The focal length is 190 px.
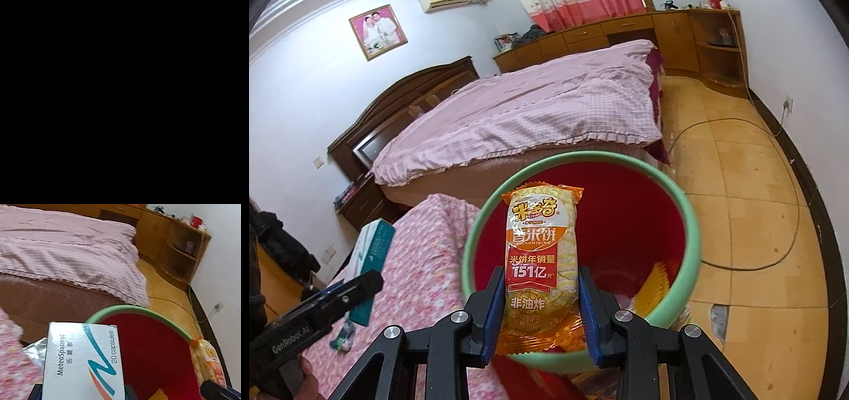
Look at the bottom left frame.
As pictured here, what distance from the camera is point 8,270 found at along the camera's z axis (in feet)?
2.003

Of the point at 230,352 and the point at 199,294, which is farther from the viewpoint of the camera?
the point at 199,294

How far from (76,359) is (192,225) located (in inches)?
106.35

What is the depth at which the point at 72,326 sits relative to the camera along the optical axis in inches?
4.84

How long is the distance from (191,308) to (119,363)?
199.8cm

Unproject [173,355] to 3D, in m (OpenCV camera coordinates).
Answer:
(0.111, 0.104, 0.360)

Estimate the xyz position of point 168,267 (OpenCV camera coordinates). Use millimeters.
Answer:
(664, -489, 2470)

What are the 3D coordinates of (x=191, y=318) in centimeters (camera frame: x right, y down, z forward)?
(72.1, 13.1, 178.1)

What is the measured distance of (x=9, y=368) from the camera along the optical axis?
187 mm

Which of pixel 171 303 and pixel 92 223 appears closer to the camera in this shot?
pixel 92 223

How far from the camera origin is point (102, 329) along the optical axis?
0.421 feet

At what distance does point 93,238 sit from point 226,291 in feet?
3.819

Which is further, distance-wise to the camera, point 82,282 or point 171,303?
point 171,303

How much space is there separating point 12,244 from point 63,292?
346 mm

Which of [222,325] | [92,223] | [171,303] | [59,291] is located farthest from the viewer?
[171,303]

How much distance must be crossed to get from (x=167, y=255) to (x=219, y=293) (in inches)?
42.82

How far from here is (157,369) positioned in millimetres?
386

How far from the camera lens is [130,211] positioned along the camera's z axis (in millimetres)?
2632

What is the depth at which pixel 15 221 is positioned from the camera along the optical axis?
1.247 m

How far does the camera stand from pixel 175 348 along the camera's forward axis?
0.355 meters

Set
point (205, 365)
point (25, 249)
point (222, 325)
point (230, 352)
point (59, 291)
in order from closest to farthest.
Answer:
point (205, 365) → point (59, 291) → point (25, 249) → point (230, 352) → point (222, 325)

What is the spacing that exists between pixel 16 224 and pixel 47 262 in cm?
80.3

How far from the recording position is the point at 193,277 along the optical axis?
2.196 m
